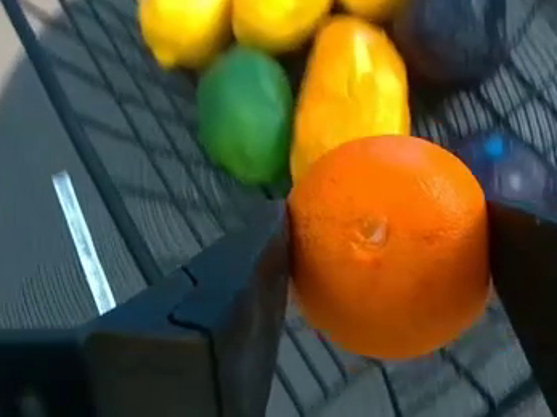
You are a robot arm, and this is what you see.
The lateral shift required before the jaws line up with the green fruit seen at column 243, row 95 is 58 millimeters to the left.
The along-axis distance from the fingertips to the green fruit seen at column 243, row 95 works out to 145 millimeters.
